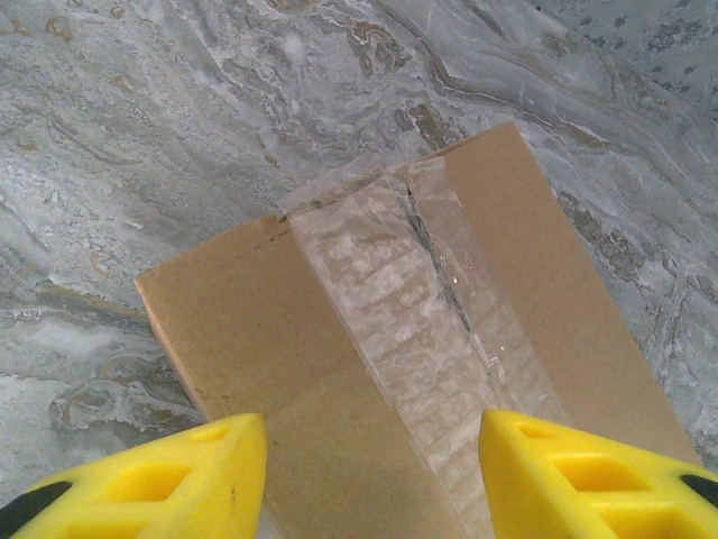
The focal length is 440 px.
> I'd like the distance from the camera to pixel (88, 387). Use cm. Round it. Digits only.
23
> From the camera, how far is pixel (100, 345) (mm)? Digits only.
232
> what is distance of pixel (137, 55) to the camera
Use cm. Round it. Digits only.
27
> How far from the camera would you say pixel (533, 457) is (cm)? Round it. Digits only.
7
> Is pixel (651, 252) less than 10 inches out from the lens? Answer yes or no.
no
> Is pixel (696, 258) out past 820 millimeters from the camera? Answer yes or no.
no
